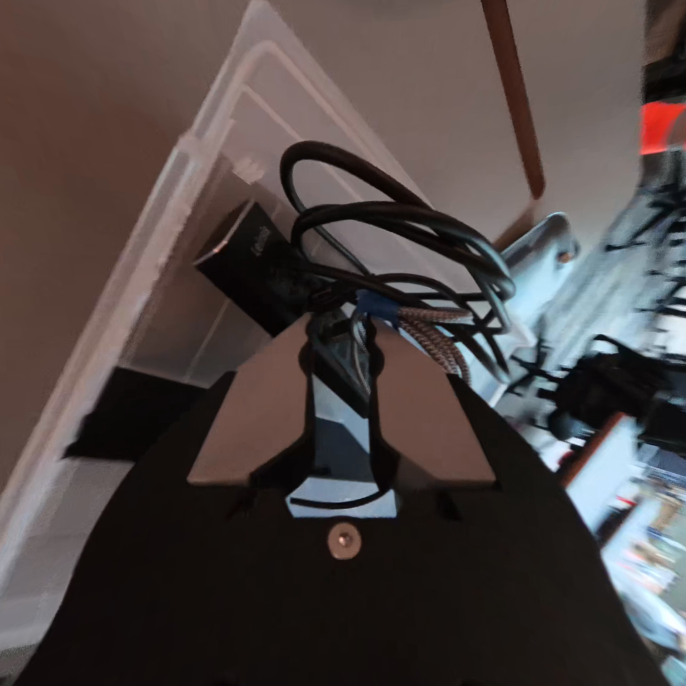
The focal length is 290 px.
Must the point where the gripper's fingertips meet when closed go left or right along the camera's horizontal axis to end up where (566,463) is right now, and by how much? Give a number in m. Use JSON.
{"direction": "right", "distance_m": 0.862}

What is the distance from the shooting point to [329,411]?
26.3 cm

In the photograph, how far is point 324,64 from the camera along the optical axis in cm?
16.0

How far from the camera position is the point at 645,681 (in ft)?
0.128

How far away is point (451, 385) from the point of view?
90 mm

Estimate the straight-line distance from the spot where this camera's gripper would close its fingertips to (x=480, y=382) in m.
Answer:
0.152

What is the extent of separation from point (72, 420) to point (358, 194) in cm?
19.3

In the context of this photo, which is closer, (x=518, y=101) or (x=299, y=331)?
(x=299, y=331)

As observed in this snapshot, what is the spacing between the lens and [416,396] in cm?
8.6

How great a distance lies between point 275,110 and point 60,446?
0.181m

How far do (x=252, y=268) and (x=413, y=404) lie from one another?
0.096 metres

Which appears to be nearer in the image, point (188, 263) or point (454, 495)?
point (454, 495)

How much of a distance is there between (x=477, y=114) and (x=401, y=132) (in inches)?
2.94

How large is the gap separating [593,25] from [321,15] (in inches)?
10.06

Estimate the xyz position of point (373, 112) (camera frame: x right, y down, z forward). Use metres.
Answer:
(0.020, -0.147, 0.183)

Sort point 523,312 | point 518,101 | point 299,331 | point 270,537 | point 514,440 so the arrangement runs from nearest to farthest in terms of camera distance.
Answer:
point 270,537 → point 514,440 → point 299,331 → point 518,101 → point 523,312

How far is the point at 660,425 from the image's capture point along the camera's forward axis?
1211 mm

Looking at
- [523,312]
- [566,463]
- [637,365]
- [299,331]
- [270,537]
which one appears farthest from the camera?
[637,365]

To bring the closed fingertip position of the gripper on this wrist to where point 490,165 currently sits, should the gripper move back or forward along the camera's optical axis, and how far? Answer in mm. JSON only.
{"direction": "forward", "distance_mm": 94}

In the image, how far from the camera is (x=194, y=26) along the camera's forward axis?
130mm

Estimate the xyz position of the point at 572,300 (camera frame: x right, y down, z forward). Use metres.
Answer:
(1.652, -0.307, 2.071)

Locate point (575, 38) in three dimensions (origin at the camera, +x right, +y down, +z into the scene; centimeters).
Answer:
(19.1, -25.0, 23.7)

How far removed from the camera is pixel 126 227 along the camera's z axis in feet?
0.481

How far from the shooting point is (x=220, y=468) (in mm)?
65

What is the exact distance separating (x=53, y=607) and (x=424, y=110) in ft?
1.285

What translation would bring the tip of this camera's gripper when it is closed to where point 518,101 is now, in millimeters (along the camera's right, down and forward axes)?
(144, -183, 82)

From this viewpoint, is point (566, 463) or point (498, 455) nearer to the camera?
point (498, 455)
